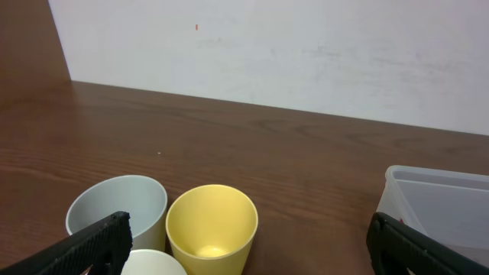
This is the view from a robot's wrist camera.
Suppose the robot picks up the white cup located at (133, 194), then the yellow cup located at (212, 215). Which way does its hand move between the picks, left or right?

Right

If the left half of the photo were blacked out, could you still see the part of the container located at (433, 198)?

Yes

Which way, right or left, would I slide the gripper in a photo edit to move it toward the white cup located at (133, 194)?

Left

